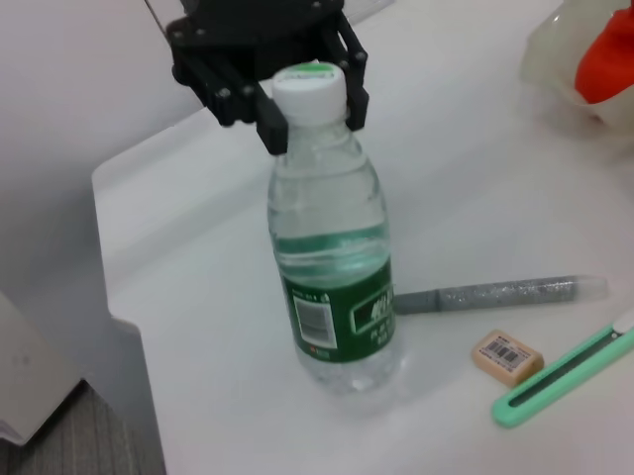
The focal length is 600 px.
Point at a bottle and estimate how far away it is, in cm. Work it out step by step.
Location: (329, 230)
Edge pixels: (270, 236), (387, 220)
Apparent span = √((387 - 270)² + (236 - 220)²) = 118 px
Actual span ≈ 5.8 cm
Depth = focal length × actual span / apparent span = 600 × 5.8 / 118 = 29.5 cm
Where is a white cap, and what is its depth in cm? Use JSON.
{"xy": [309, 91], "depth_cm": 27.2}
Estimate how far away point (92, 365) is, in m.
1.01
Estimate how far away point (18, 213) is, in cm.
85.9
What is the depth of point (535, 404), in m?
0.31
